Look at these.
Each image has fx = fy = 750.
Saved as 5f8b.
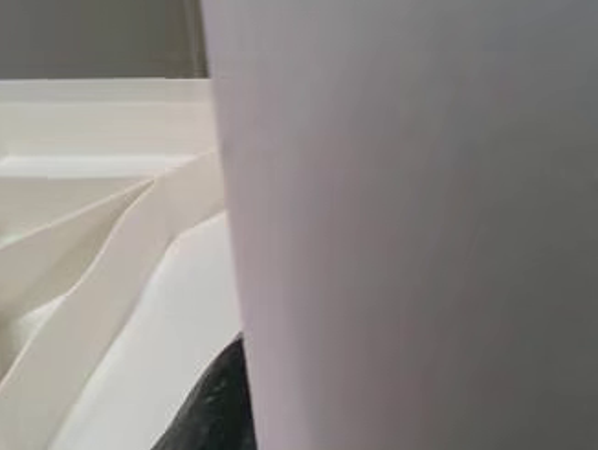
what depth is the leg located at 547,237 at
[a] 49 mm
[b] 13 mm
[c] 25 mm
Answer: a
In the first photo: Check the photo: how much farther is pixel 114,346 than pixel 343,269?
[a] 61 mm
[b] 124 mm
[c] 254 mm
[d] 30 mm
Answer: c
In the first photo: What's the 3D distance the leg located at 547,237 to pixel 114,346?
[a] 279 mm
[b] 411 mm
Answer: a
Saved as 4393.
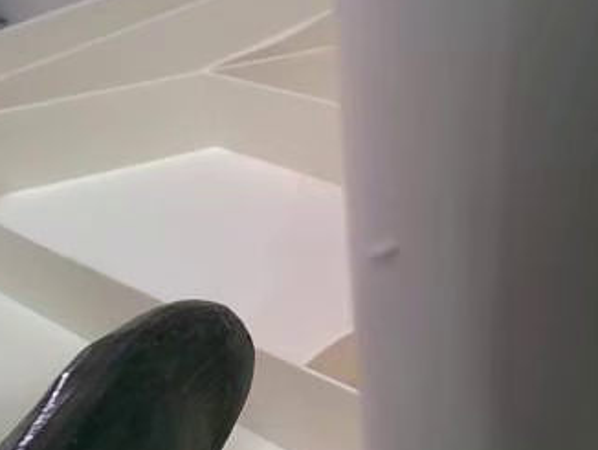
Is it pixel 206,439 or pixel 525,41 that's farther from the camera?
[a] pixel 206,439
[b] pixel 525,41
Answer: a
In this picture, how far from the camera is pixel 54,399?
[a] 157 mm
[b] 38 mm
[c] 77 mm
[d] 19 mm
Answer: c
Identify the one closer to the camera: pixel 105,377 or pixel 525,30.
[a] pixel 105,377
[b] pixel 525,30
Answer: b
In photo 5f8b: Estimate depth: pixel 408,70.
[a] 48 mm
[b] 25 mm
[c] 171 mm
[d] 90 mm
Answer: a
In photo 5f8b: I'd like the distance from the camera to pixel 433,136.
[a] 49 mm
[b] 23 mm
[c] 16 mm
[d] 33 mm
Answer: a
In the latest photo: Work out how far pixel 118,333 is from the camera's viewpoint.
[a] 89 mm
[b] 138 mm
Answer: a
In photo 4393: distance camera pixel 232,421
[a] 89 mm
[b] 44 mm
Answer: a
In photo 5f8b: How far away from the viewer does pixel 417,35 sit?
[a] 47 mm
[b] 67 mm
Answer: a
